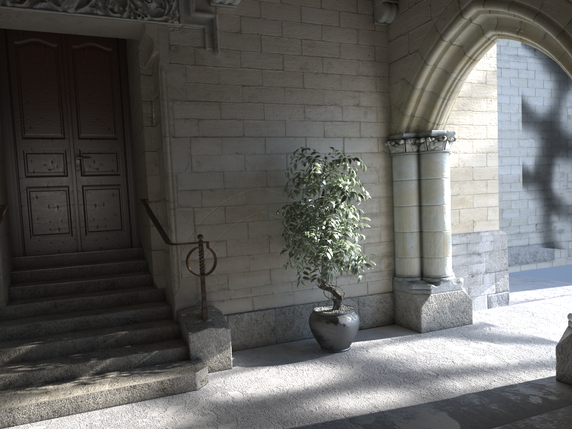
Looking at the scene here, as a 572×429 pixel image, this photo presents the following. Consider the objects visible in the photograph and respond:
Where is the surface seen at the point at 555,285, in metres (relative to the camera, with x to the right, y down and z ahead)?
(3.32, 0.59, 6.09)

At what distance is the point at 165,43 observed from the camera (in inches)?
145

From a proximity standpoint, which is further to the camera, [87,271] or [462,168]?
[462,168]

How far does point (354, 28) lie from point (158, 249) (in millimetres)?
2553

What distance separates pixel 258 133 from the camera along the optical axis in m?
4.00

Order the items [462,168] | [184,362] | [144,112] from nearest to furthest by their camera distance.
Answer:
[184,362], [144,112], [462,168]

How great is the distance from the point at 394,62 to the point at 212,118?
174 cm

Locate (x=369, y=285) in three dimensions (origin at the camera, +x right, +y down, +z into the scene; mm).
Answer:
(760, 438, 4505)

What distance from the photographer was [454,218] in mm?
4866

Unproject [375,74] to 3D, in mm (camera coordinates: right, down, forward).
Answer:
(801, -1456, 4421)

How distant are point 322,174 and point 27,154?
8.73ft

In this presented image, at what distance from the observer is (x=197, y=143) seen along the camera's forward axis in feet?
12.5

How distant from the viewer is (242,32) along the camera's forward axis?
12.8 feet

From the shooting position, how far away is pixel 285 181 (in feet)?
13.5

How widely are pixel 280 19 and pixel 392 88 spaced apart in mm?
1171

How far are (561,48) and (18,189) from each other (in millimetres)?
4368

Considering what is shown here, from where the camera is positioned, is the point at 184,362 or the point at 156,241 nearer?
the point at 184,362

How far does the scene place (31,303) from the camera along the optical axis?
375cm

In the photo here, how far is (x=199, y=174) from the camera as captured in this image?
3.83 m

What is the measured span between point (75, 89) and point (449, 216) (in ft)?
11.7

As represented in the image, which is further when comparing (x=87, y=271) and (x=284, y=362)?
(x=87, y=271)

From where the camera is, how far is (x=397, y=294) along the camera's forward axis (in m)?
4.53

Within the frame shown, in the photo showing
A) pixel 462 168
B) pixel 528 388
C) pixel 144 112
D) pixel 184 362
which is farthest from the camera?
pixel 462 168
